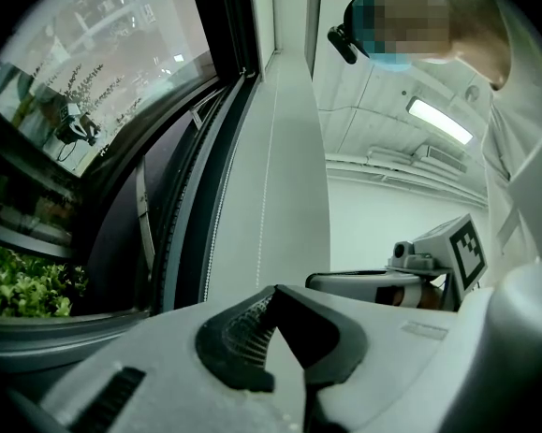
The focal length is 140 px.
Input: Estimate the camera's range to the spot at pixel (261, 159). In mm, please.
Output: 323 millimetres
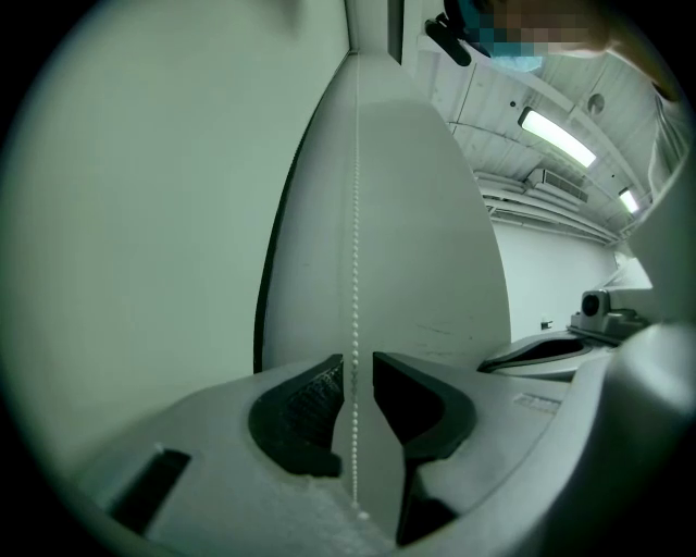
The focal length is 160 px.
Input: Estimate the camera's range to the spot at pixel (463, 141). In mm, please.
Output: 1091 millimetres
